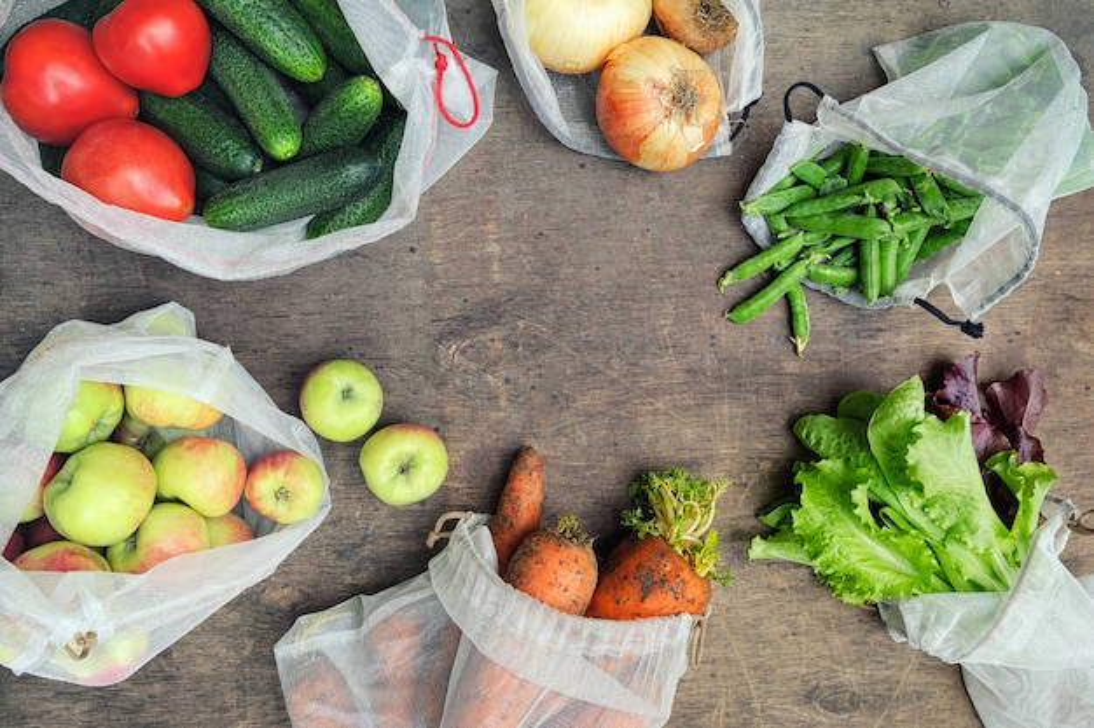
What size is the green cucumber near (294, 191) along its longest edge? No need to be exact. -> 12 centimeters
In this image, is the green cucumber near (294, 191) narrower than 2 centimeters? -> No
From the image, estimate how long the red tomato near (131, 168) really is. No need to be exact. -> 8 centimeters
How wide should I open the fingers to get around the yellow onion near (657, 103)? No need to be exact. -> 8 centimeters
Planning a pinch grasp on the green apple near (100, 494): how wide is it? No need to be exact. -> 7 centimeters
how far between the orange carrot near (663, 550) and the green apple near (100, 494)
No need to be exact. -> 37 centimeters
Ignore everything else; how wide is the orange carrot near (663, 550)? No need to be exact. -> 8 centimeters
